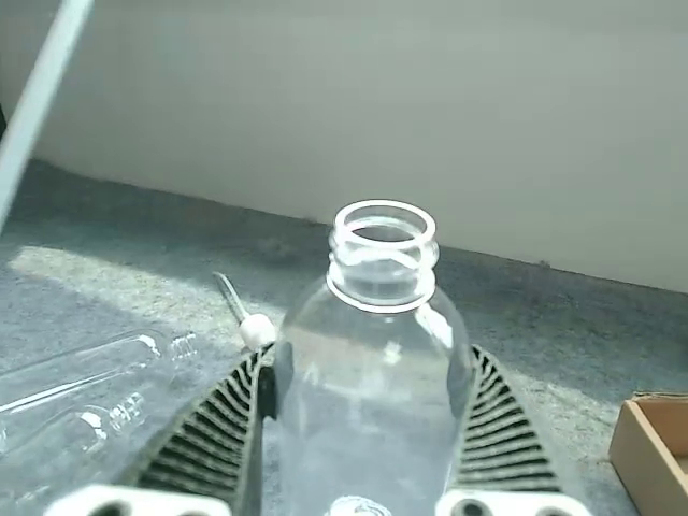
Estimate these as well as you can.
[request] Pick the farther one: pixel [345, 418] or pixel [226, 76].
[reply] Pixel [226, 76].
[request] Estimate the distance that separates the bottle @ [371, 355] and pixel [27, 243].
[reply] ~0.478m.
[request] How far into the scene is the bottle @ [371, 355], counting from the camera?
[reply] ~0.099m.
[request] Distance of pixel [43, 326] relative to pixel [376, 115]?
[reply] ~0.327m.
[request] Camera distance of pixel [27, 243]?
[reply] ~0.458m.
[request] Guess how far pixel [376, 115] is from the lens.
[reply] ~0.464m.
